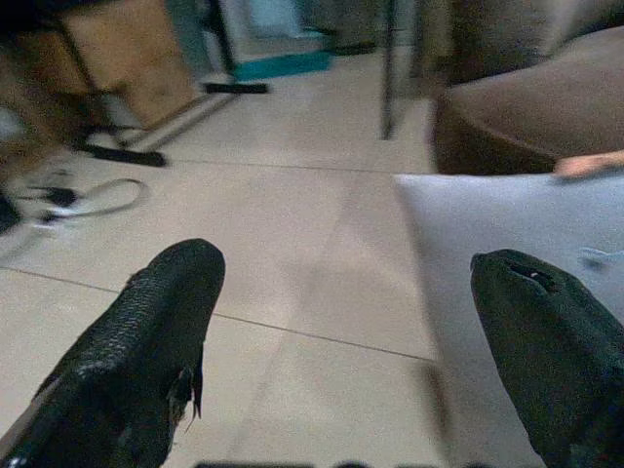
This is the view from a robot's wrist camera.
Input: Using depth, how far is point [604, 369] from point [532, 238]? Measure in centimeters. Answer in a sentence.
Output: Going straight from point [604, 369] to point [532, 238] covers 31.5 cm.
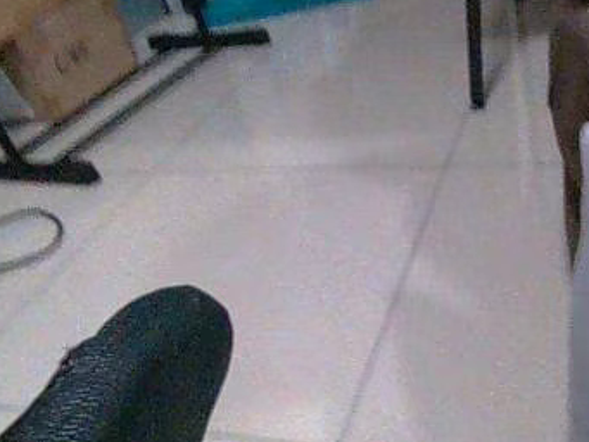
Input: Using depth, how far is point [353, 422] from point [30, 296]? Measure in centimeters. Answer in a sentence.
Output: Going straight from point [353, 422] to point [30, 296] covers 58.0 cm.
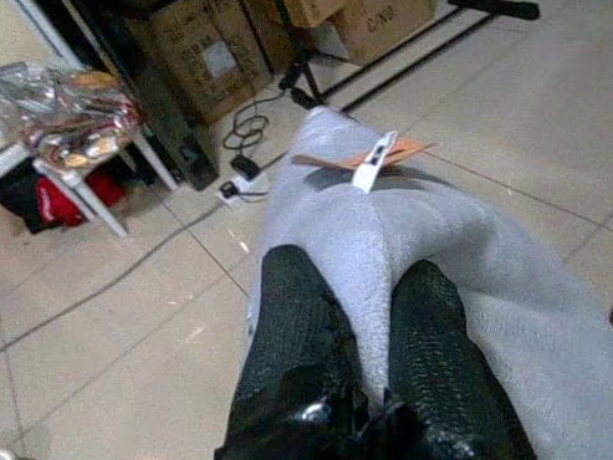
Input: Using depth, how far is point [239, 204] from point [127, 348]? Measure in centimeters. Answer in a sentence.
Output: Going straight from point [239, 204] to point [127, 348] covers 44.5 cm.
